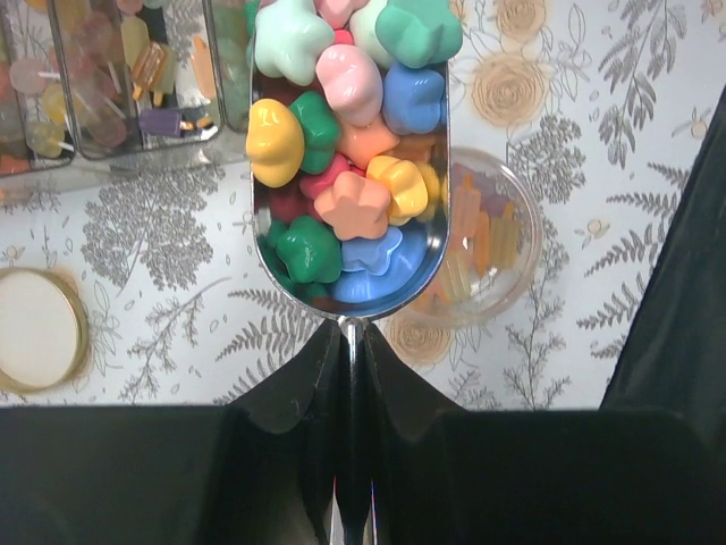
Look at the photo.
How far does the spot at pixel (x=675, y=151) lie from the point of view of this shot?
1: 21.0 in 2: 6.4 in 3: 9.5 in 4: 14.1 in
3
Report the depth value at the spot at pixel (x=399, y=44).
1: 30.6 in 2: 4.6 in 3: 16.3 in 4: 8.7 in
2
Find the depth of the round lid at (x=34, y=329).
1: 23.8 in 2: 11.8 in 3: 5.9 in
2
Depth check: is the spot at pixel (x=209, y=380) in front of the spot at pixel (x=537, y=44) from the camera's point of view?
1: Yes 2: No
2
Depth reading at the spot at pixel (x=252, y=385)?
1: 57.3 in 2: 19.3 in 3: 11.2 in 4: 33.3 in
3
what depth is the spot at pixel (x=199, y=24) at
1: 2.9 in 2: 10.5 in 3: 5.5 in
2
